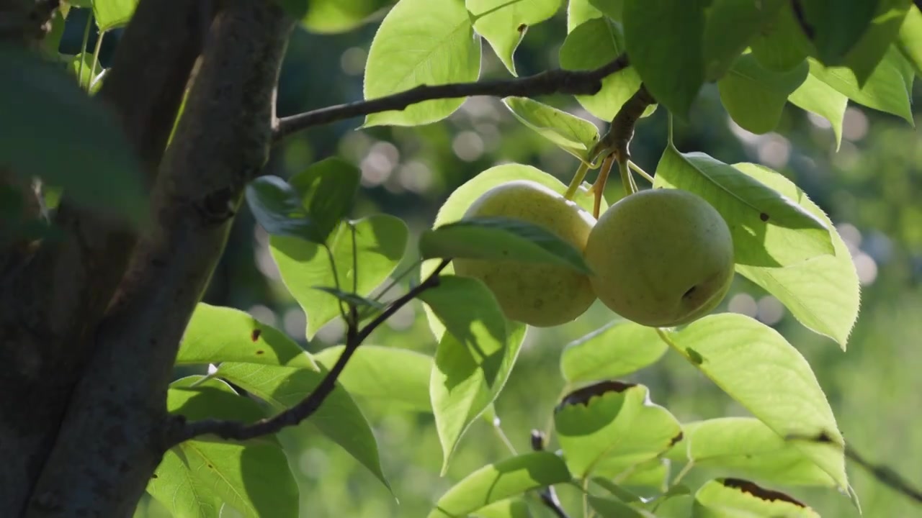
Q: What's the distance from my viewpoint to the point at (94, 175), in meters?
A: Somewhere near 0.371 m.
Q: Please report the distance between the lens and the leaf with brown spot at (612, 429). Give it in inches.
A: I'd estimate 29.8 in.
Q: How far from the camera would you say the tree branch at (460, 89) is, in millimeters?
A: Estimated at 611 mm.
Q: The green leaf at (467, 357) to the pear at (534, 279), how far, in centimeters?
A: approx 4.6 cm
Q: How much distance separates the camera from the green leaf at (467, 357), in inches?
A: I'd say 26.7 in.
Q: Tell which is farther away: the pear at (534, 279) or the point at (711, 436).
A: The point at (711, 436), I'd say.
